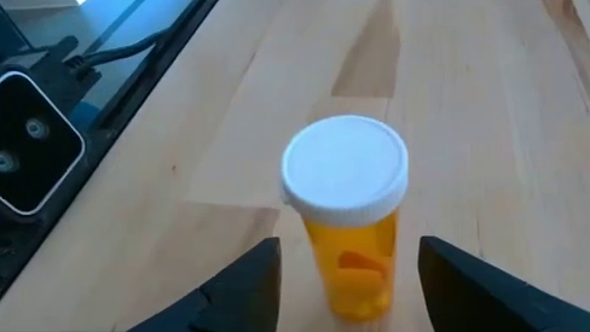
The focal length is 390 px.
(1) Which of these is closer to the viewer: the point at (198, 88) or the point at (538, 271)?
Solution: Going with the point at (538, 271).
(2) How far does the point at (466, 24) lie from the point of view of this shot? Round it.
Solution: Roughly 0.22 metres.
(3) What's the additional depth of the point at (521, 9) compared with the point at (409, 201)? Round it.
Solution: 0.08 metres.
